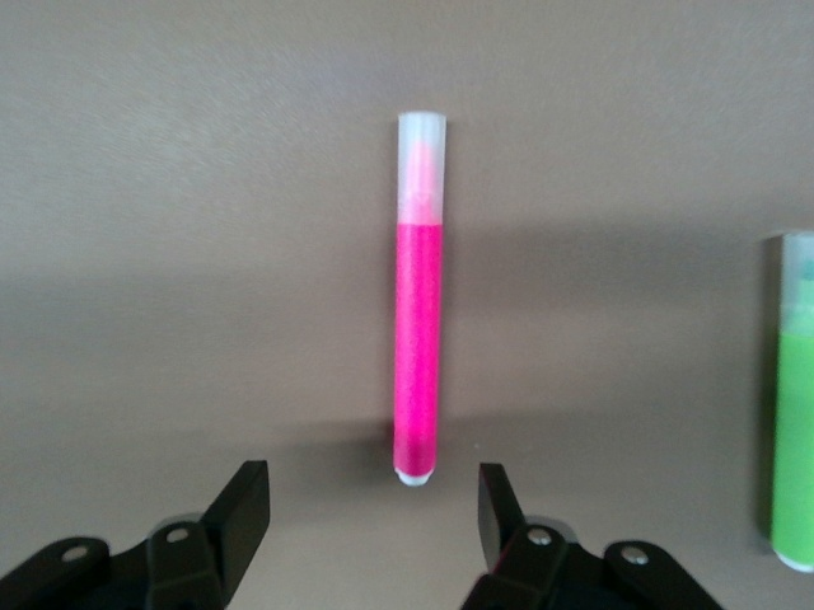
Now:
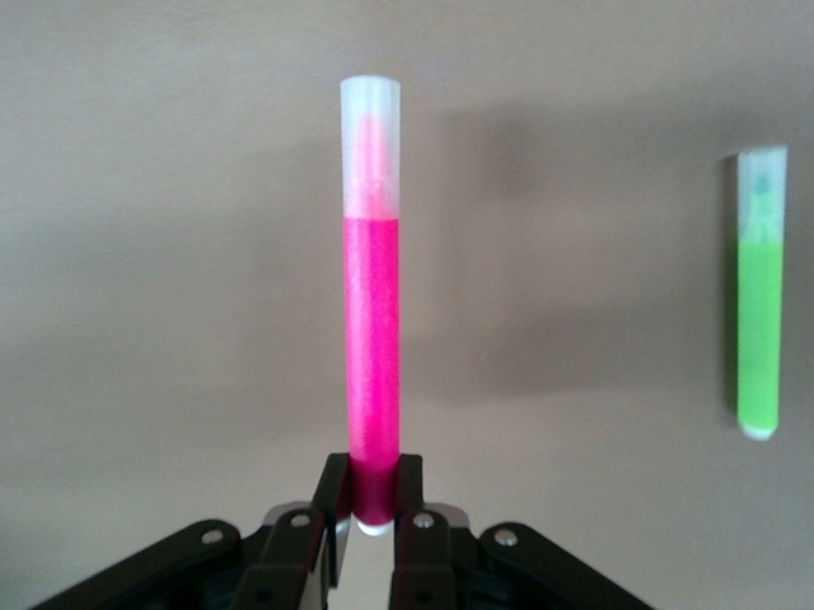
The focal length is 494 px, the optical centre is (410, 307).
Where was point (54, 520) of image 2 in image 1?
out of view
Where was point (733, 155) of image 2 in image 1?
[777, 236]
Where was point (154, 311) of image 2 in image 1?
[82, 356]
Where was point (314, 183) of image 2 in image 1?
[303, 220]
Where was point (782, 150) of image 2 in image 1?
out of view
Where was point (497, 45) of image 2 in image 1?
[530, 88]
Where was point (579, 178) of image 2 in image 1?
[608, 245]
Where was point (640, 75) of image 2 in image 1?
[682, 139]
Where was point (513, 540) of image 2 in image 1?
on the gripper
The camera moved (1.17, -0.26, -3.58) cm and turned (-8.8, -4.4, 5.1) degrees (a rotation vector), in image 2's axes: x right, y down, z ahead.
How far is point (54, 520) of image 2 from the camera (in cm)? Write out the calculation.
Same point in image 1: out of view, so can't triangulate
Estimated depth ≈ 29.7 cm
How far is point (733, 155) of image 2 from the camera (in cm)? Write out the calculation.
Same point in image 1: (777, 236)
Lens distortion: small
Without the rotation = (777, 236) rotated by (8.8, 4.4, -5.1) degrees = (845, 110)
Disparity in x = 845 - 733 = 112 px
Pixels from centre = 845 - 410 = 435 px
Depth = (focal length * move right - pixels from centre * move ahead) / disparity = (494 * 1.17 - 435 * (-3.58)) / 112 = (577.98 - (-1557.3)) / 112 = 2135.28 / 112 = 19.1 cm
